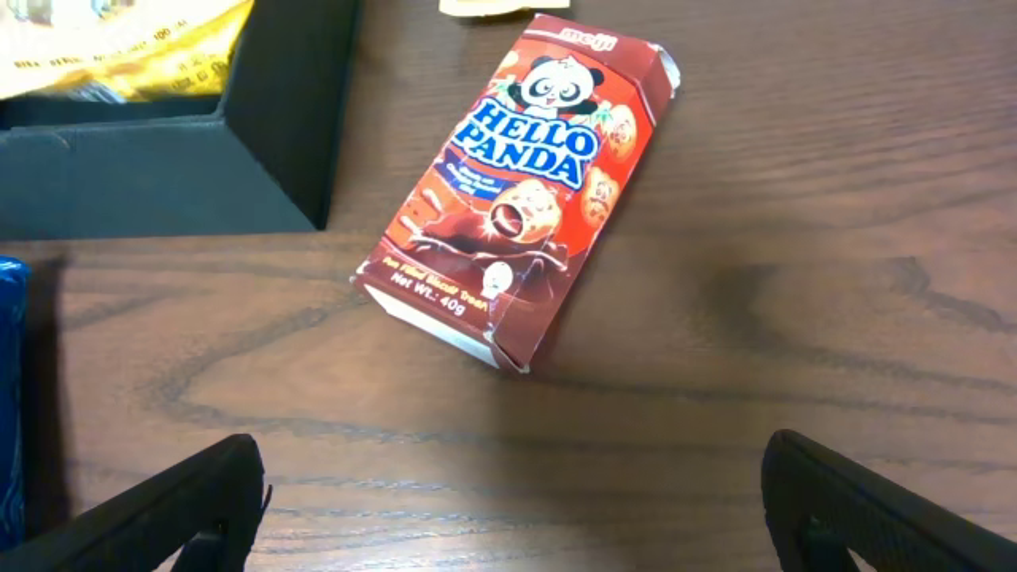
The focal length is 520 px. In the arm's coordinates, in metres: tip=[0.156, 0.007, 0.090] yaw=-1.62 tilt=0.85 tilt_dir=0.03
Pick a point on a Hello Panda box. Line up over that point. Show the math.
Hello Panda box: at (467, 270)
Spot straight below the gripper: (528, 492)
Gap right in the picture ≈ -0.018 m
Gap up in the picture ≈ 0.069 m
Picture right, in the arm's axes = (cos(yaw), sin(yaw)) = (cos(-1.62), sin(-1.62)) = (-0.049, -0.999)
Picture up, in the arm's axes = (-sin(yaw), cos(yaw)) = (0.999, -0.049)
Move = gap right × picture right + gap up × picture up = -0.018 × (-0.049, -0.999) + 0.069 × (0.999, -0.049) = (0.070, 0.015) m
Goal = tip + move = (0.156, 0.007) + (0.070, 0.015) = (0.226, 0.022) m
Length of the move = √(0.070² + 0.015²) = 0.072 m
Already lined up (within 0.02 m)? 0.072 ≥ 0.02, so no
